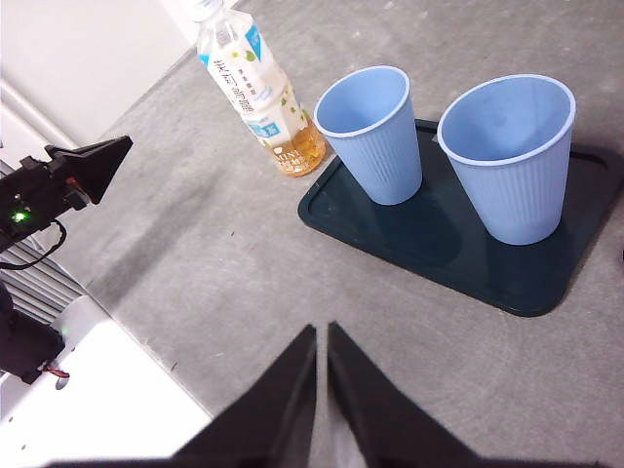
Q: i need the depth for point (281,112)
Round it.
A: 45 centimeters.
Q: What's the range from the camera to point (558,205)? Round it.
A: 32 centimeters.
Q: If you measured straight from point (375,317) to point (558,205) with a ruler, what would you get? Round it.
A: 16 centimeters.
Q: What is the depth value of point (439,251)? Round it.
A: 37 centimeters.
Q: For this image, determine the depth of point (166,136). Round it.
A: 72 centimeters.
Q: Give an estimate of the distance between point (417,272) and point (166,136). Round it.
A: 52 centimeters.
Q: Depth of point (375,317) from the viewer? Round it.
A: 37 centimeters.
Q: Point (542,124) — depth? Round it.
A: 31 centimeters.
